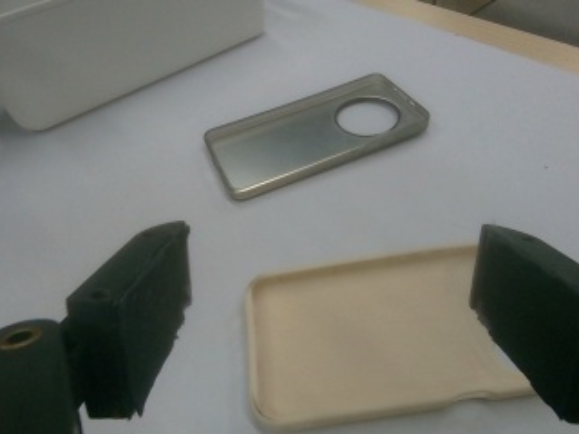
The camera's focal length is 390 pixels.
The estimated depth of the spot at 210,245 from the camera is 25 cm.
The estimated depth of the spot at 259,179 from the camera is 29 cm.
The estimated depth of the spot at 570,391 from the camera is 7 cm.
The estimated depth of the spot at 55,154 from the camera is 32 cm.
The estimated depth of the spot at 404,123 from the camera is 31 cm.
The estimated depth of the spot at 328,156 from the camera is 30 cm.
